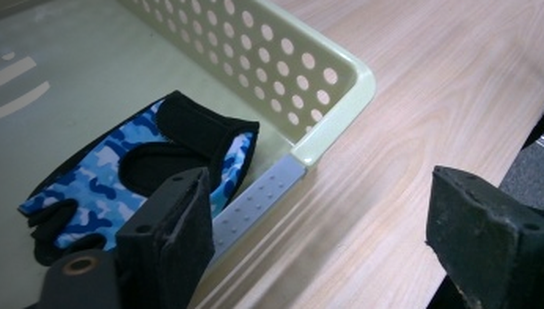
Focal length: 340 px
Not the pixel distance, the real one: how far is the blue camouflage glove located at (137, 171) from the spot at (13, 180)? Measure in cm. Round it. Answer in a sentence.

They're about 7 cm apart.

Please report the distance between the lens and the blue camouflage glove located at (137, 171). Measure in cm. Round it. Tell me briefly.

Approximately 19 cm.

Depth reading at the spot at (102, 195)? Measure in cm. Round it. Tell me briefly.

Somewhere near 18 cm.

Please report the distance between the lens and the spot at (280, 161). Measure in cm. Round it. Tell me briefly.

Approximately 13 cm.

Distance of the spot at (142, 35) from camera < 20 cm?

No.

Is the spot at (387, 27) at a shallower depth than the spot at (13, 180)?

No.

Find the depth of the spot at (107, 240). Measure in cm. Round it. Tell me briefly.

Looks like 16 cm.

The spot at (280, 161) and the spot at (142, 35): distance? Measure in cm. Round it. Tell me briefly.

roughly 21 cm

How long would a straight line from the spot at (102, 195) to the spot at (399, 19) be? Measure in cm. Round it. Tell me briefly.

Best guess: 31 cm.

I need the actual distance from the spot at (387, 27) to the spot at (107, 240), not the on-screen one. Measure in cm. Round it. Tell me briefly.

approx 30 cm

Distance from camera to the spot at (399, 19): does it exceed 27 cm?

Yes.

